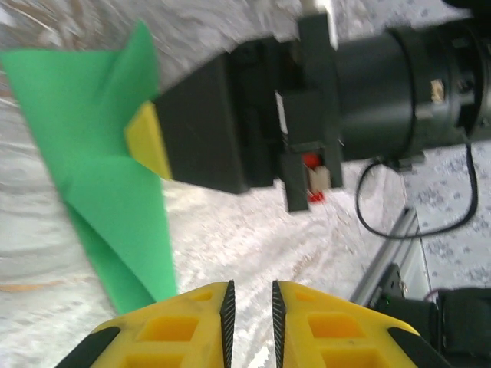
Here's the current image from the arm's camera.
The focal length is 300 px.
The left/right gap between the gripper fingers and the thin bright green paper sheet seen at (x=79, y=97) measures 8.3 cm to the left.
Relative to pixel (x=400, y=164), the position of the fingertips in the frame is lower.
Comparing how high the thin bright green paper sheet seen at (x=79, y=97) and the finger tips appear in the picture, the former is higher.
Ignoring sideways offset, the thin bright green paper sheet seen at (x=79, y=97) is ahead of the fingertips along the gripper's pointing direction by 7.6 cm.
